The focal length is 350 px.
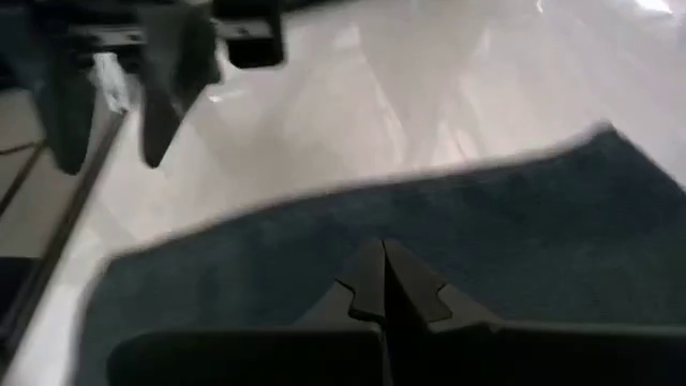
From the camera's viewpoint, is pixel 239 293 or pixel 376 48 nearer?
pixel 239 293

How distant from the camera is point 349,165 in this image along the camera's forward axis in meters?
0.25

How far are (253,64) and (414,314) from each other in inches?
8.12

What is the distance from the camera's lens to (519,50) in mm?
289

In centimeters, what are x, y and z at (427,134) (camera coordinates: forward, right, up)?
(25.5, 6.1, 4.4)

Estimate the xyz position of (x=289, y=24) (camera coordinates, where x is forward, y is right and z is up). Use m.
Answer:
(0.425, -0.066, 0.210)

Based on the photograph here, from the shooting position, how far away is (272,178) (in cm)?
26.1

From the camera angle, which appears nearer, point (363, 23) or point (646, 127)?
point (646, 127)

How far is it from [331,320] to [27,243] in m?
0.33

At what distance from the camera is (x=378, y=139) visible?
26.3 centimetres

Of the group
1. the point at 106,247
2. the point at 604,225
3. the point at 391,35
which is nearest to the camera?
the point at 604,225

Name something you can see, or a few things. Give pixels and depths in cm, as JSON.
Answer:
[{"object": "folded garment", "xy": [515, 236], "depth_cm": 19.1}]

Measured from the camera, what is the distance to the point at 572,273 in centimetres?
17.2

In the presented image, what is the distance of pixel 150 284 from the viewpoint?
0.731ft

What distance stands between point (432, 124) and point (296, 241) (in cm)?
13.3

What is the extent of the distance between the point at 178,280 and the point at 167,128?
0.319 feet

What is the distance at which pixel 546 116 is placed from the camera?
0.24 metres

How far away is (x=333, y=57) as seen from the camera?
353 mm
